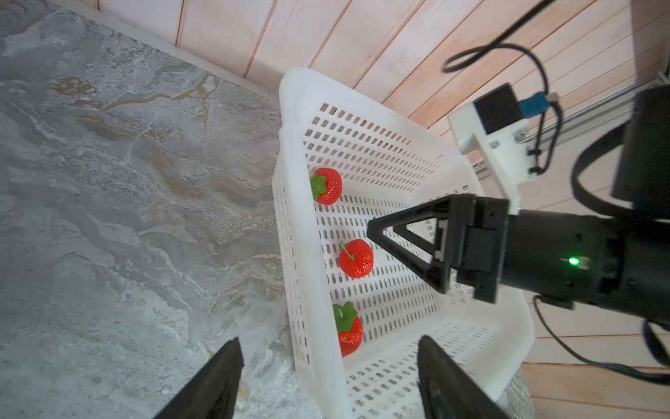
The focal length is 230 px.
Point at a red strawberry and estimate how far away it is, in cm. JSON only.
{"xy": [357, 256], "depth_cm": 24.3}
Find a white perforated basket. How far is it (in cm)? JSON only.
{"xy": [399, 168], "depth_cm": 31.5}
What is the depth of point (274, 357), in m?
0.20
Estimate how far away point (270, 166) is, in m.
0.26
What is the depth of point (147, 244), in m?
0.17
